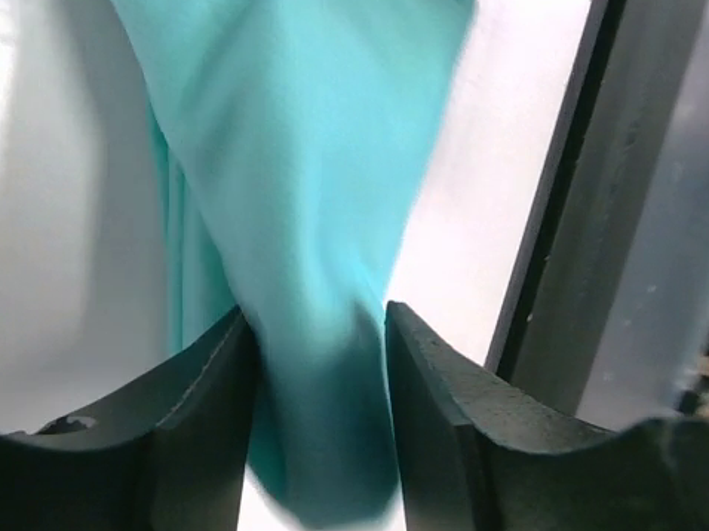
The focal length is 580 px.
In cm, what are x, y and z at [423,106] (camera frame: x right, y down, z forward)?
(1.8, -4.3, 15.8)

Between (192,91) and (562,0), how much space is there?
0.710 feet

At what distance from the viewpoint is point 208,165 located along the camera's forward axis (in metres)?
0.13

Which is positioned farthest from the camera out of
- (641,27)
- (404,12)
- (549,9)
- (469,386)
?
(641,27)

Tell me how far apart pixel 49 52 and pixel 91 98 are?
0.01m

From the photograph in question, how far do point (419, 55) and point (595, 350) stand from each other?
0.37 metres

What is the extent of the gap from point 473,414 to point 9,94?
0.11m

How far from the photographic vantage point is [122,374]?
0.15 metres

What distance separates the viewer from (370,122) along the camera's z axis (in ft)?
0.47

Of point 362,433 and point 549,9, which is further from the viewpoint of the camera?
point 549,9

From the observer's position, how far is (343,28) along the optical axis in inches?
5.43

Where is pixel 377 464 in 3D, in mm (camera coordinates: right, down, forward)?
(5, 47, 141)

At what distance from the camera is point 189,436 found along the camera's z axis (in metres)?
0.08

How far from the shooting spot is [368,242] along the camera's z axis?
5.84 inches

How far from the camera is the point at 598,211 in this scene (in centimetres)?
38.7

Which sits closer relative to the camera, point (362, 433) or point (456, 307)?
point (362, 433)

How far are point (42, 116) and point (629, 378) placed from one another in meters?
0.57

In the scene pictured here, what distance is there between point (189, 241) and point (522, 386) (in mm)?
285

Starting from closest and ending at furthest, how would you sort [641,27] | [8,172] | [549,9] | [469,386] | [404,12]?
[469,386]
[8,172]
[404,12]
[549,9]
[641,27]

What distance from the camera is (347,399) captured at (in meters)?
0.14

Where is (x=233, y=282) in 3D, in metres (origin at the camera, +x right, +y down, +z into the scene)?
(-0.028, 0.004, 0.133)

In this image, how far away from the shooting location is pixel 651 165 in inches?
17.35

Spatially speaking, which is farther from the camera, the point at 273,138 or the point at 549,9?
the point at 549,9
